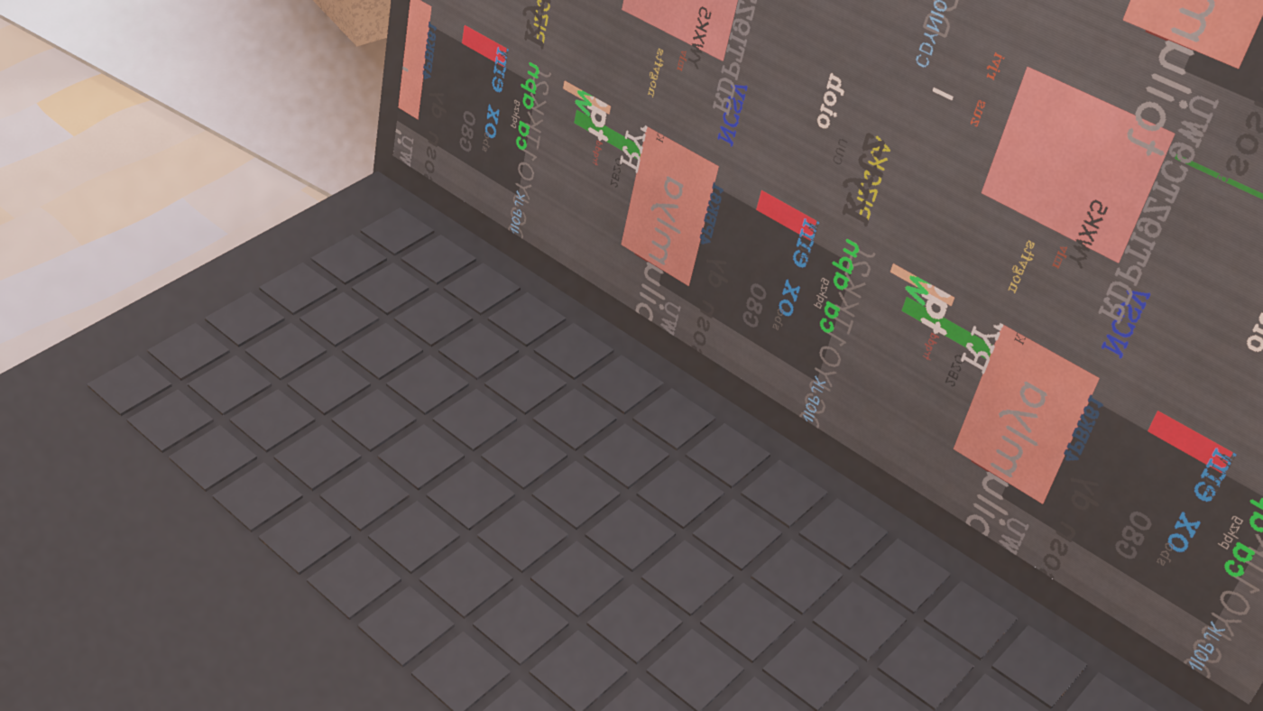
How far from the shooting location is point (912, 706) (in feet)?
1.083

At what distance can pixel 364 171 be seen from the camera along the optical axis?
0.491 m

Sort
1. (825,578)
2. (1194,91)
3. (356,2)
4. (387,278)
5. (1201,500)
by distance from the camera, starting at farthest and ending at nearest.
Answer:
(356,2)
(387,278)
(825,578)
(1201,500)
(1194,91)

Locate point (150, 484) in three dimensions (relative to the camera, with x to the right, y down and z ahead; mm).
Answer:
(-123, 33, 371)

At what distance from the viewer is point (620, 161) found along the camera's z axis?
1.309 ft

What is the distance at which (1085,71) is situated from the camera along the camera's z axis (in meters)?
0.304

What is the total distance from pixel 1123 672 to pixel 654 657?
110 mm

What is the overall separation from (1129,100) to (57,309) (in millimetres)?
311

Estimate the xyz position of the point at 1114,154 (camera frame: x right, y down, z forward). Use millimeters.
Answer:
(101, -42, 305)

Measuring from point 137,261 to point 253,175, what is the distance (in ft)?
0.177

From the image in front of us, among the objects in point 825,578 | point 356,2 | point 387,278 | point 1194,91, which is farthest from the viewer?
point 356,2

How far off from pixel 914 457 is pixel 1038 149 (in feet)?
0.286

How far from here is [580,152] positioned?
1.338 ft

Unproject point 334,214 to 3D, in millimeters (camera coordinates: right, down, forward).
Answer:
(-93, -44, 454)

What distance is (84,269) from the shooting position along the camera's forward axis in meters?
0.452

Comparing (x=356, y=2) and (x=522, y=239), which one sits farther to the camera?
(x=356, y=2)

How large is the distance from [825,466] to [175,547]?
166mm

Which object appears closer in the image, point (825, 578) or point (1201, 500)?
point (1201, 500)

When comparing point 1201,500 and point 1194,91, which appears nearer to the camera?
point 1194,91

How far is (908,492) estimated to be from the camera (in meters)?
0.370

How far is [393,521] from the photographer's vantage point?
1.194ft

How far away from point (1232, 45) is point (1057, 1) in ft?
0.122

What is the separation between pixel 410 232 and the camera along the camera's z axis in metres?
0.447
